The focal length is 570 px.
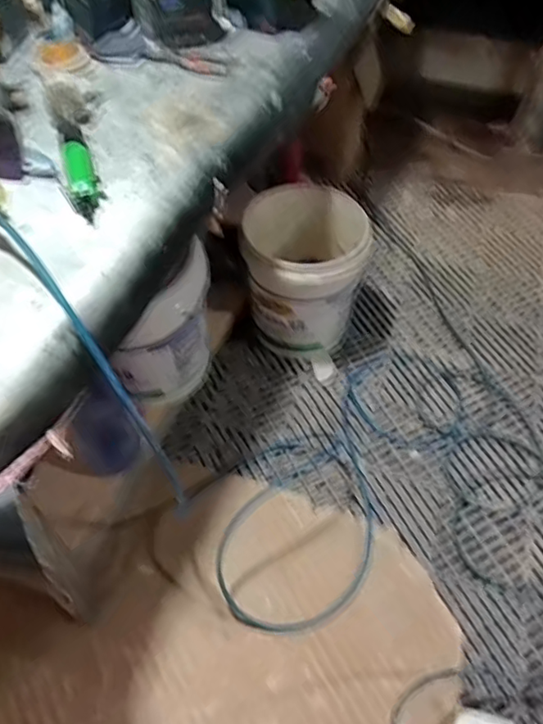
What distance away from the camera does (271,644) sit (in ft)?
3.58

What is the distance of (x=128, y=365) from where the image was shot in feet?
3.78

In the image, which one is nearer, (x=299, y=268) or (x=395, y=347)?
(x=299, y=268)

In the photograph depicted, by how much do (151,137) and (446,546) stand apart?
3.320 feet

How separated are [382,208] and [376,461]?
38.99 inches

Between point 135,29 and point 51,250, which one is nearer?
point 51,250

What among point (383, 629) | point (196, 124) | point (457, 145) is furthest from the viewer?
point (457, 145)

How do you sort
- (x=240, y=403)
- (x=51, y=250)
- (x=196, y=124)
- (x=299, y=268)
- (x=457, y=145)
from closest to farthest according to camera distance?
(x=51, y=250) < (x=196, y=124) < (x=299, y=268) < (x=240, y=403) < (x=457, y=145)

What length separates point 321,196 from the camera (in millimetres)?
1426

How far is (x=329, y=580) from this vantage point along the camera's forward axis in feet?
3.86

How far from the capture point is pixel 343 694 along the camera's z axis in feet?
3.44

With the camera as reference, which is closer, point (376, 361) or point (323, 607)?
point (323, 607)

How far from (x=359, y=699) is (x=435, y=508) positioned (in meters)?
0.43

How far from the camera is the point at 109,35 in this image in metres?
1.20

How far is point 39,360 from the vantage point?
0.69m

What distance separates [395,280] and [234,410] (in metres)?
0.69

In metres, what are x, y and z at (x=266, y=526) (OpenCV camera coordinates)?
(-0.011, 0.354, 1.229)

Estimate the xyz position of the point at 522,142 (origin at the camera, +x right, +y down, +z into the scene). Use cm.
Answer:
(99.3, -86.5, 225.5)

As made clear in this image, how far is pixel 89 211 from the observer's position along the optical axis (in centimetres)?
83.7

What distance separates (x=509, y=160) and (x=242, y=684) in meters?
2.02

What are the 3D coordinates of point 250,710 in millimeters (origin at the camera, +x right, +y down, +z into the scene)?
(-38, 629, 1027)

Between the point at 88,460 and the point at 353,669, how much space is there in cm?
65.1

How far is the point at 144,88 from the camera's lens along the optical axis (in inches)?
42.92
